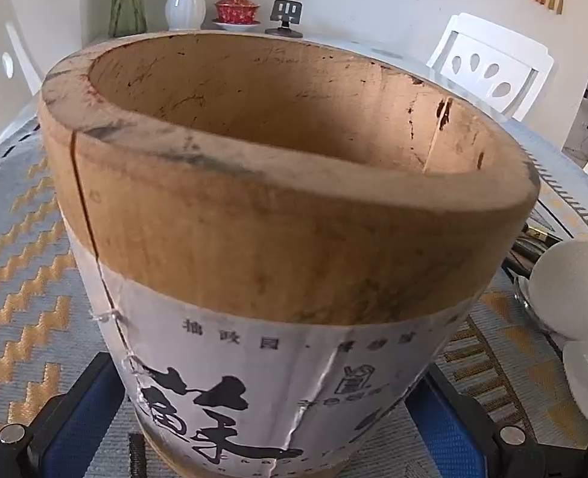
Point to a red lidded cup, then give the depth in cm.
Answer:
[237,9], 72.5 cm

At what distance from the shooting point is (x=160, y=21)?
714 millimetres

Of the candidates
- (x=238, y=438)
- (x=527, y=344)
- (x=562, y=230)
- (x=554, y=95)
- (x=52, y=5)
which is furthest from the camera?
(x=554, y=95)

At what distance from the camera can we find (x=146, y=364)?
0.058 m

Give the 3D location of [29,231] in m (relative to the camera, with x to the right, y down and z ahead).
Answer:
(-0.155, -0.006, 0.179)

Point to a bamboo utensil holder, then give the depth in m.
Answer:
(283, 226), 0.034 m

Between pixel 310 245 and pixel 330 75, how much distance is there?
76 millimetres

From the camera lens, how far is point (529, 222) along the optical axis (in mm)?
278

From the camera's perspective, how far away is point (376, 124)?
0.097 m

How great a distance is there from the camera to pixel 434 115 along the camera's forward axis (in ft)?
0.273

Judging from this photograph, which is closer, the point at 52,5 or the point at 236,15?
the point at 52,5

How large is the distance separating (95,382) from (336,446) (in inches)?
2.50

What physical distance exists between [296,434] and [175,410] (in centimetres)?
2.4

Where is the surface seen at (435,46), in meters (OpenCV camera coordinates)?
(0.449, -0.599, 0.987)

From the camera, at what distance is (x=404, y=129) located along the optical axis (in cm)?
9.2

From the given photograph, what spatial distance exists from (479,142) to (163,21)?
34.45 inches

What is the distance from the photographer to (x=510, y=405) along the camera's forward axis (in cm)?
14.4

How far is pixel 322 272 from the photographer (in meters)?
0.037

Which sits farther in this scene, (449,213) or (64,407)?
(64,407)
